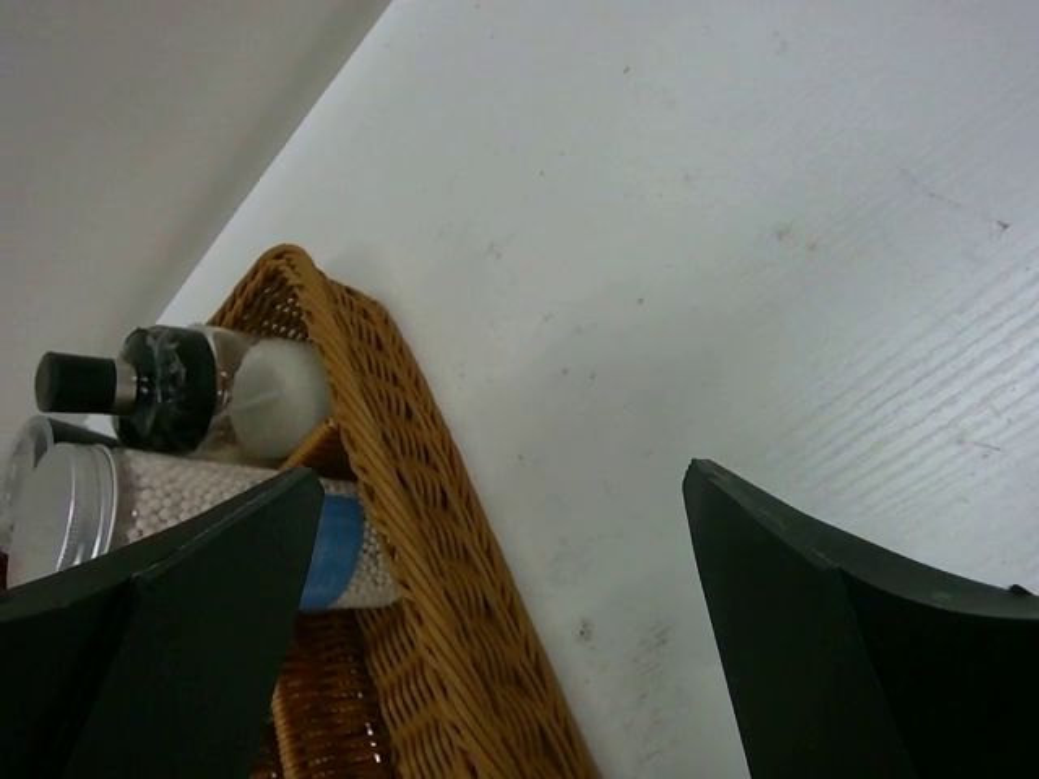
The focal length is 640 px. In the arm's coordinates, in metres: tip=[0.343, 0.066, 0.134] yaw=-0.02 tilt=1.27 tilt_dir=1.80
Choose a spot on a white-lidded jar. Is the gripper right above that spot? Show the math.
White-lidded jar: at (91, 502)
Where the gripper would land: (707, 520)
Error right in the picture: about -0.134 m
Error up in the picture: about 0.003 m
Picture right, in the arm's axes = (cos(yaw), sin(yaw)) = (cos(-0.02), sin(-0.02)) = (1.000, -0.020)
Picture up, in the arm's axes = (-sin(yaw), cos(yaw)) = (0.020, 1.000)
Move = error right * picture right + error up * picture up = -0.134 * (1.000, -0.020) + 0.003 * (0.020, 1.000) = (-0.134, 0.006) m
Target = tip + move = (0.343, 0.066) + (-0.134, 0.006) = (0.209, 0.072) m
Distance to move = sqrt((-0.134)^2 + 0.006^2) = 0.134 m
Lined up (within 0.02 m)? 0.134 >= 0.02, so no
